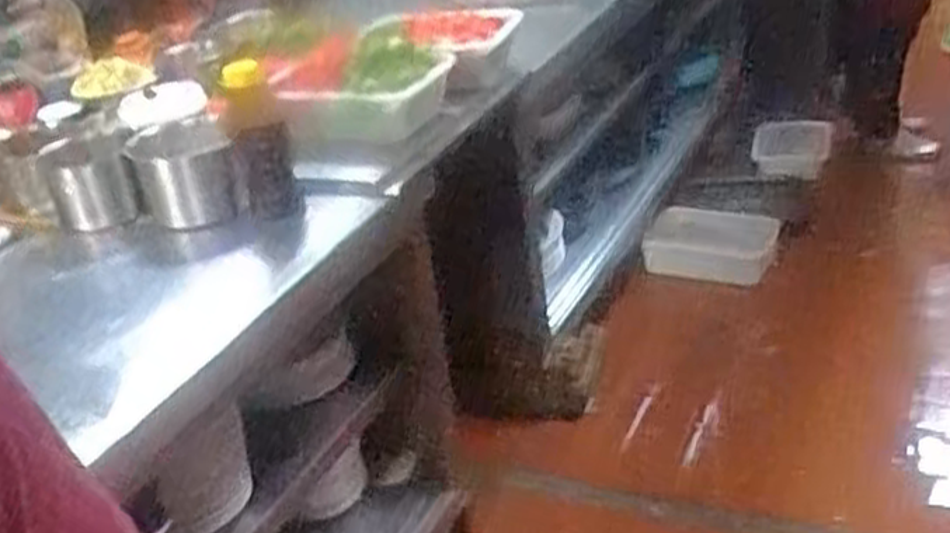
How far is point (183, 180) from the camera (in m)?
1.380
